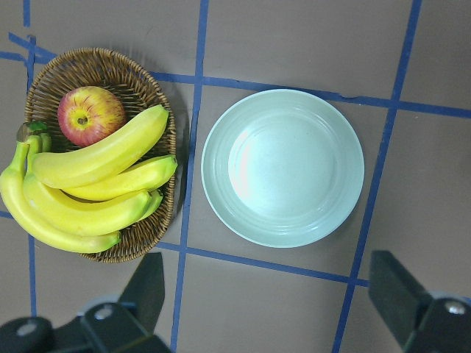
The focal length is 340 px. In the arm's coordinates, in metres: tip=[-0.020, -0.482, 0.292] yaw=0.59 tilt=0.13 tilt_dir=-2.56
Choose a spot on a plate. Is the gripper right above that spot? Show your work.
Plate: at (283, 165)
Spot straight below the gripper: (284, 160)
Gap right in the image ≈ -0.001 m
Gap up in the image ≈ -0.005 m
Image right, in the arm's axes = (cos(yaw), sin(yaw)) = (cos(0.59), sin(0.59)) = (0.831, 0.556)
Image up, in the arm's axes = (-sin(yaw), cos(yaw)) = (-0.556, 0.831)
Move = gap right · image right + gap up · image up = -0.001 · (0.831, 0.556) + (-0.005) · (-0.556, 0.831) = (0.002, -0.005) m
New position = tip + move = (-0.020, -0.482) + (0.002, -0.005) = (-0.018, -0.487) m
Distance to move = √(0.002² + (-0.005)²) = 0.005 m
Lined up (within 0.02 m)? 0.005 < 0.02, so yes
